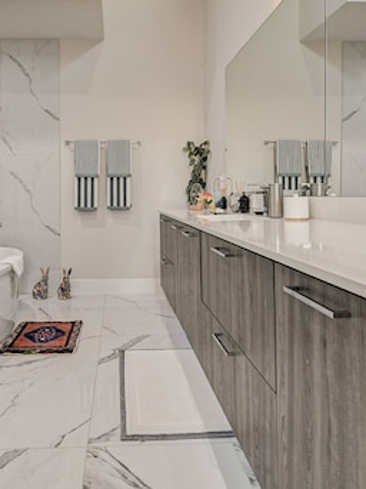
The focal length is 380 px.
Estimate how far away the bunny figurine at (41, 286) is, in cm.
341.6
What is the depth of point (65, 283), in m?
3.418
